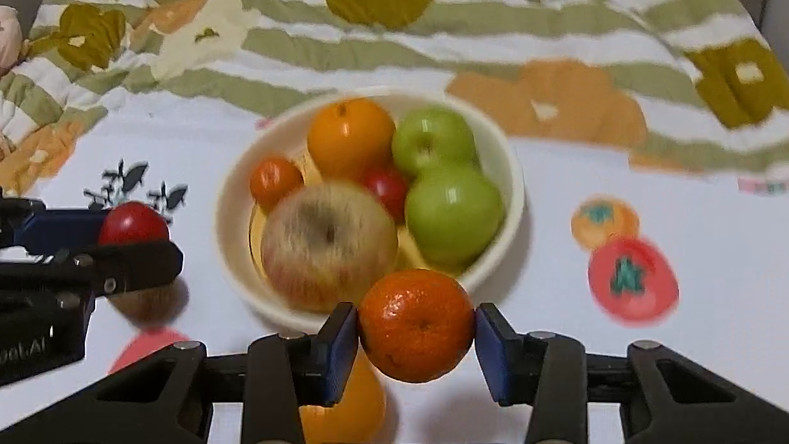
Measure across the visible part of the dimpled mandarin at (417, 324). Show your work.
Actual span ≈ 3.5 cm
Edge pixels: (410, 268), (425, 382)
Span in pixels = sqrt((425 - 410)^2 + (382 - 268)^2) = 115 px
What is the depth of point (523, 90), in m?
0.68
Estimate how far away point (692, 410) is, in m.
0.06
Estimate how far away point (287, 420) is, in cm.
6.7
